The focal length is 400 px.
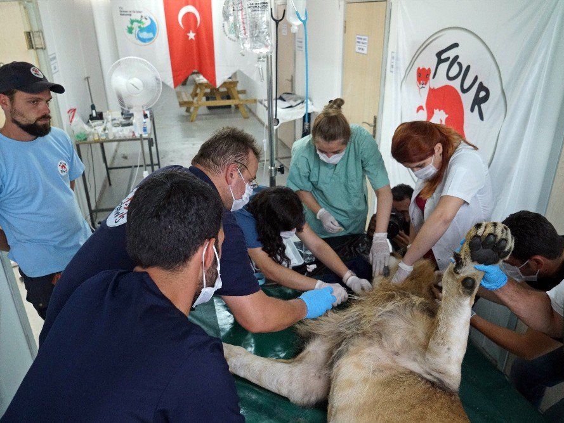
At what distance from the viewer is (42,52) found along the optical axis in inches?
137

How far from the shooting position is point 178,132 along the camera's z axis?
26.0 feet

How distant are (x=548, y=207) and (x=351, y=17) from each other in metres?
2.93

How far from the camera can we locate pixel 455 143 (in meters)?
1.94

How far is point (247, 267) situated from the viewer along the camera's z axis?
136 cm

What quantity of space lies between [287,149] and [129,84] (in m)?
3.58

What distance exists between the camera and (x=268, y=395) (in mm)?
1521

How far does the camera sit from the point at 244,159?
1599 millimetres

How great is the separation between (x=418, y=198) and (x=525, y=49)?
97 centimetres

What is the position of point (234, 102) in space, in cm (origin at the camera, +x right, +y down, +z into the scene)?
(-100, -231, 840)

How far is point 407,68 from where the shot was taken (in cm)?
320

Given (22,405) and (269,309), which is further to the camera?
(269,309)

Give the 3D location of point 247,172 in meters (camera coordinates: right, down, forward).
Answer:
(-0.14, -0.16, 1.62)

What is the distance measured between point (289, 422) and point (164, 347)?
789 mm

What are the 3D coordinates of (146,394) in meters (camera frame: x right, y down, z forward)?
(-0.27, 0.36, 0.79)

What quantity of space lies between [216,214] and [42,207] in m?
1.50

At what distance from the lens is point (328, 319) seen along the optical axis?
69.1 inches

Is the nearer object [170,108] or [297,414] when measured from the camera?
[297,414]

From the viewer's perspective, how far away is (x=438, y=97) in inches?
112

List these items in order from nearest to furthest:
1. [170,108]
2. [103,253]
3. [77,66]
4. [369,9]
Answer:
1. [103,253]
2. [369,9]
3. [77,66]
4. [170,108]

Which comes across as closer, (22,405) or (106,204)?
(22,405)

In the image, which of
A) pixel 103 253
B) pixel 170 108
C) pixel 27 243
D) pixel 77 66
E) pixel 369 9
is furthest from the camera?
pixel 170 108

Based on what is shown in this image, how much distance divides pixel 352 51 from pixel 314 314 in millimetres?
3327
